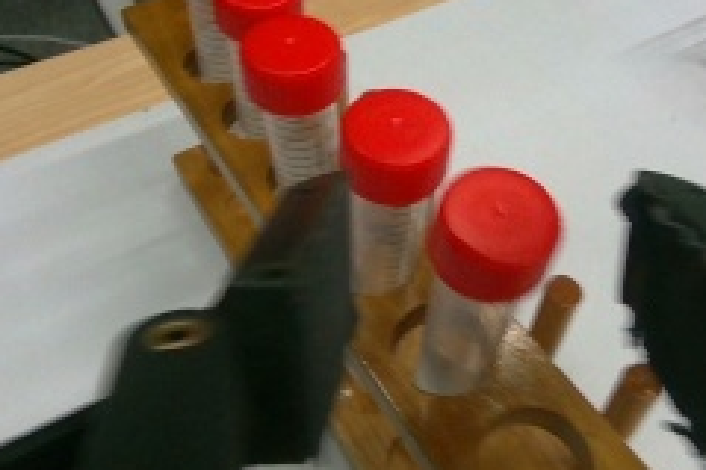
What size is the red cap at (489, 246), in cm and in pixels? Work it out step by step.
Actual size ≈ 1.8 cm
Endpoints: (471, 298), (516, 176)
Size in the image = √((516 − 471)² + (298 − 176)²) = 130 px
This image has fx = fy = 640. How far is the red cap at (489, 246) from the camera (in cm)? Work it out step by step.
Depth = focal length × actual size ÷ size in the image = 640 × 1.8 ÷ 130 = 8.9 cm
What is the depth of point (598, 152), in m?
0.31
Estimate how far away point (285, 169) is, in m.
0.15
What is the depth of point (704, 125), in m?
0.32
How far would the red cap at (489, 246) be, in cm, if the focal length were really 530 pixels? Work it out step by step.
Depth = focal length × actual size ÷ size in the image = 530 × 1.8 ÷ 130 = 7.3 cm
